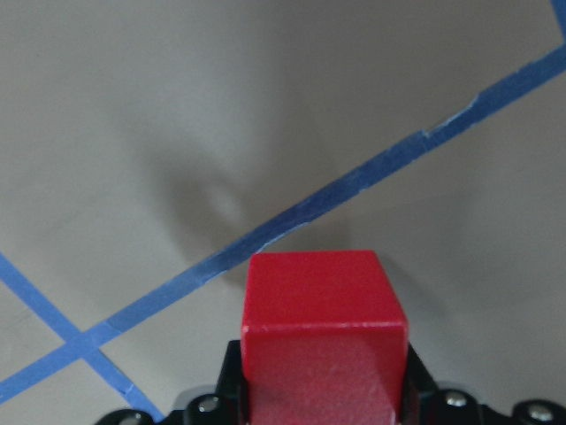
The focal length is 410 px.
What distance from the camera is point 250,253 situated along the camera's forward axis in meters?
0.180

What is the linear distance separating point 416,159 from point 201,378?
0.146m

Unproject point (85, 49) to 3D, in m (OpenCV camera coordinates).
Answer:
(-0.074, -0.060, 0.151)

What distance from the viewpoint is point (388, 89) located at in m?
0.157

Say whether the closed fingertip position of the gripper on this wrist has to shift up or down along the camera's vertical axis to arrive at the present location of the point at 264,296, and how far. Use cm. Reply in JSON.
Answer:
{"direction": "up", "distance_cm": 3.2}

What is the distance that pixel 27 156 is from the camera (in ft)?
0.539

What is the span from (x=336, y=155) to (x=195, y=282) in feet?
0.277

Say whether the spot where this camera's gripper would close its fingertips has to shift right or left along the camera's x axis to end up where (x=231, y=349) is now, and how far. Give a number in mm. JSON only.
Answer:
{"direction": "left", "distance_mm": 32}

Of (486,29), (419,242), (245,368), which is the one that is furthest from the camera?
(419,242)

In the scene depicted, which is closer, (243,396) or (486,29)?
(243,396)

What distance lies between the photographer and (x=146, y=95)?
0.514 feet

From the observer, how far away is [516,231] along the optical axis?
0.178 meters

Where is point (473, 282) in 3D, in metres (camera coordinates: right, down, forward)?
(0.085, 0.032, 0.187)

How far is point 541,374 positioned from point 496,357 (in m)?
0.027

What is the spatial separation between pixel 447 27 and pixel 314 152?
0.067 meters

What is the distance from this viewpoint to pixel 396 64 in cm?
15.4

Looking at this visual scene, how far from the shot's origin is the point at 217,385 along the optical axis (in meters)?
0.123

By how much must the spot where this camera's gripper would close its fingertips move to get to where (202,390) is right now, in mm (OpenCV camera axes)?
(-54, 31, 45)

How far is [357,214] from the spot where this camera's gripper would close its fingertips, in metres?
0.062

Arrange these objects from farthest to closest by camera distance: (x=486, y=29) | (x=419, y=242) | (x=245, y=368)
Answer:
(x=419, y=242), (x=486, y=29), (x=245, y=368)

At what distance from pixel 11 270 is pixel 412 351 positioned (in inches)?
6.78

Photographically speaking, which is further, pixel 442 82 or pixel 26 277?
pixel 26 277

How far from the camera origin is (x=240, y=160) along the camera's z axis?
16.6cm

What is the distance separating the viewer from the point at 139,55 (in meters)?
0.152

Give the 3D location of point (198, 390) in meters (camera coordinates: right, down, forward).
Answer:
(-0.045, 0.090, 0.207)

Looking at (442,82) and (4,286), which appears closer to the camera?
(442,82)

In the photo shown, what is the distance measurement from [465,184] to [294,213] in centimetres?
7.3
